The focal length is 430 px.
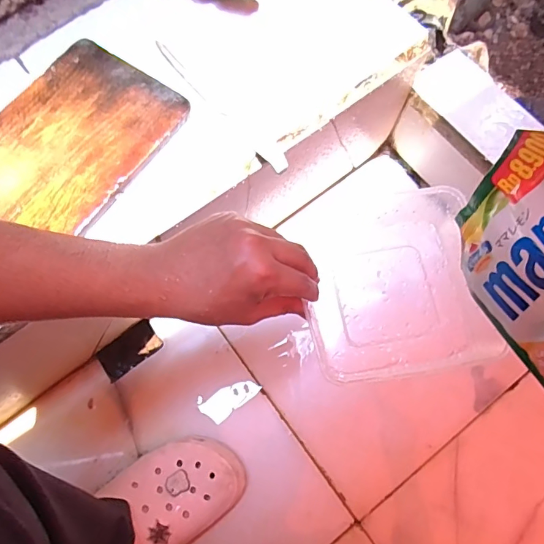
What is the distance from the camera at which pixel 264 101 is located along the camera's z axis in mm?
490

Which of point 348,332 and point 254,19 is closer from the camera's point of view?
point 348,332

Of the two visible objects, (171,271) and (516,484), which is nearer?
(171,271)

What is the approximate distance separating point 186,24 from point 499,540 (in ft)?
2.36

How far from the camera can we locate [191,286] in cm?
30.9

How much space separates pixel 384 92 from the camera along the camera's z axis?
52.1 centimetres

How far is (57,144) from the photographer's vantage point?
0.45m

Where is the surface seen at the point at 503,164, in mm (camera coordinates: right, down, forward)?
(156, -72, 288)

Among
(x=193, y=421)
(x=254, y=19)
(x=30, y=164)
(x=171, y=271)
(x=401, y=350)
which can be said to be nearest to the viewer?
(x=171, y=271)

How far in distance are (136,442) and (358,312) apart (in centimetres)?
34.9

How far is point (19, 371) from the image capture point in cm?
49.1

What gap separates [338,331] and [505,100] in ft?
1.31

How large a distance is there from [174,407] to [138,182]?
301 millimetres

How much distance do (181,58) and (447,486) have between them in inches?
23.79

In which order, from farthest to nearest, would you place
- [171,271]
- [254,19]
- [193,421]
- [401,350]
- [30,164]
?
[193,421] → [254,19] → [30,164] → [401,350] → [171,271]

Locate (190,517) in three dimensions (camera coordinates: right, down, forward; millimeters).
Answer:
(-91, 275, 479)

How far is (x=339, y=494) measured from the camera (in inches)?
20.98

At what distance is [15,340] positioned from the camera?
16.57 inches

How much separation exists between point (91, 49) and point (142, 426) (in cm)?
46.3

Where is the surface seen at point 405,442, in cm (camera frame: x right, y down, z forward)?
(17.1, 21.8, 54.6)

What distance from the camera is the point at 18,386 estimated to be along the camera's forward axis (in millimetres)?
521

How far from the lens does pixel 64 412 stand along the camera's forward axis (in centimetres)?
56.7

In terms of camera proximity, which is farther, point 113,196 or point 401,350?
point 113,196
